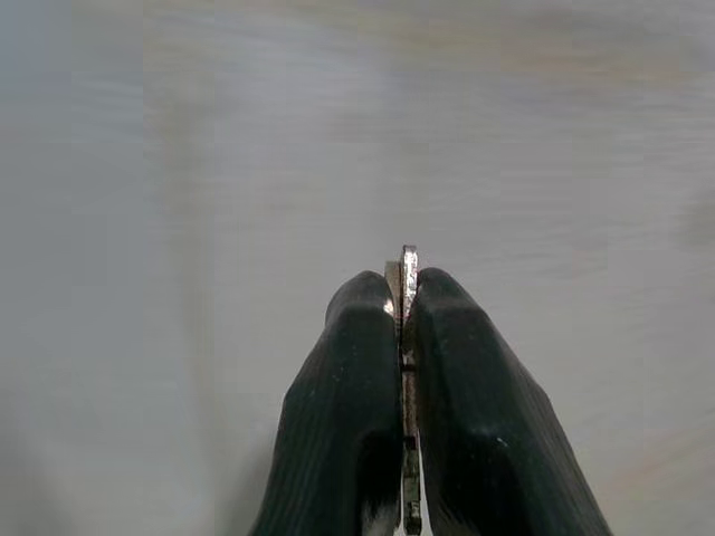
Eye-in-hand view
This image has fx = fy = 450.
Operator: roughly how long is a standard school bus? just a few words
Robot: about 11 to 12 metres
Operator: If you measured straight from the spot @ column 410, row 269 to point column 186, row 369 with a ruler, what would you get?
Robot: About 185mm.
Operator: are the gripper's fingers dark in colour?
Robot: yes, both fingers are a dark, nearly black colour.
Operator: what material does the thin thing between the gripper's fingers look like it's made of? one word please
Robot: metal
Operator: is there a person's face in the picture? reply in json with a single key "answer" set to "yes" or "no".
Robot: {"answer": "no"}
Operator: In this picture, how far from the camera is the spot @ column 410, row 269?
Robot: About 92mm.
